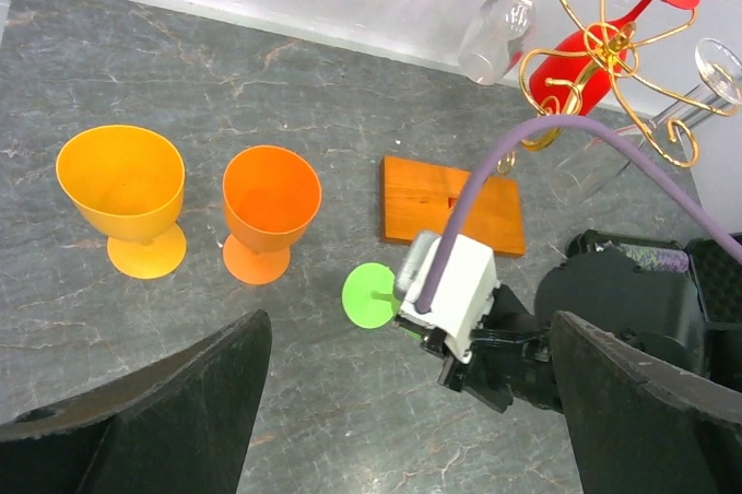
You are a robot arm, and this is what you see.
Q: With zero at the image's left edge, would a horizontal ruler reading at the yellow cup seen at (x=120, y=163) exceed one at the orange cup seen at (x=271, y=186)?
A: No.
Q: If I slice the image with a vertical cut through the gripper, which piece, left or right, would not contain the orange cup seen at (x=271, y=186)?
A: Right.
